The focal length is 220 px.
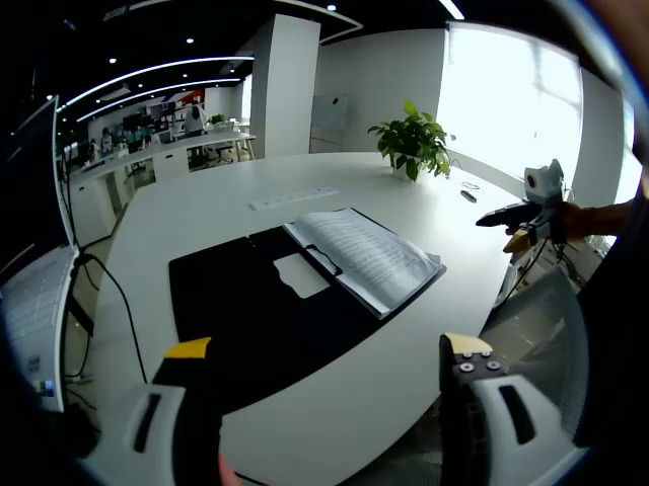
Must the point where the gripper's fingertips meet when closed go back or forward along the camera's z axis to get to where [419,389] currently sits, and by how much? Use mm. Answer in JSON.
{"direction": "forward", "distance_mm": 89}

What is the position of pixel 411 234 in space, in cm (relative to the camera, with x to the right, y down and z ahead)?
(21.5, -2.2, 51.9)

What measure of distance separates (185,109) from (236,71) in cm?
305.9

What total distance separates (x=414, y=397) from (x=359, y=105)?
11.118 ft

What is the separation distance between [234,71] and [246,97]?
111.7 centimetres

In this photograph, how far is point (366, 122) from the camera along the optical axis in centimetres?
273.0

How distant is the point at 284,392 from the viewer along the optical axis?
0.653 ft

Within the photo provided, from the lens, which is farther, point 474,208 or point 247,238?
point 474,208

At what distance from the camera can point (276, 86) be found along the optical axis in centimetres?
219.9

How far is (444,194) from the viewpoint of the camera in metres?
0.85

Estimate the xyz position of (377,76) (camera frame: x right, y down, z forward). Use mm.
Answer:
(716, -2365, 2291)

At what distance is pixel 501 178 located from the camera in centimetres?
164.7

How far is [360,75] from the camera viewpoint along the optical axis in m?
2.47

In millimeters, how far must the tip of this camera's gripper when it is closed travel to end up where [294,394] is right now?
148

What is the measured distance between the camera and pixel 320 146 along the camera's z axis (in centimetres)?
357.7

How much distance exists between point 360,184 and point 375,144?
236.3 centimetres

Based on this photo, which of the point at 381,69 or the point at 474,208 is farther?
the point at 381,69

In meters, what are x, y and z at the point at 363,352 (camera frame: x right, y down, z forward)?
(0.048, 0.145, 0.253)

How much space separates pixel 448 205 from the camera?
74.3 cm

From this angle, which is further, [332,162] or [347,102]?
[347,102]

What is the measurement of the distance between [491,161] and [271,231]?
2482 mm

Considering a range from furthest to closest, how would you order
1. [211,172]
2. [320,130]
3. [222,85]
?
[222,85] > [320,130] > [211,172]

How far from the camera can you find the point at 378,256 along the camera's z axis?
0.40 m

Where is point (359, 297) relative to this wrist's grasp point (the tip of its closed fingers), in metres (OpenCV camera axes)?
(0.047, 0.027, 0.211)

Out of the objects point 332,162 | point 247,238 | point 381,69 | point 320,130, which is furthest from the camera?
point 320,130

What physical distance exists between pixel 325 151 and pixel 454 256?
11.624 ft

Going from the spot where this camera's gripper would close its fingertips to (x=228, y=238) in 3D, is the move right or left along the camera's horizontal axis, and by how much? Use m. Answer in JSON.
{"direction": "left", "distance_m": 0.222}
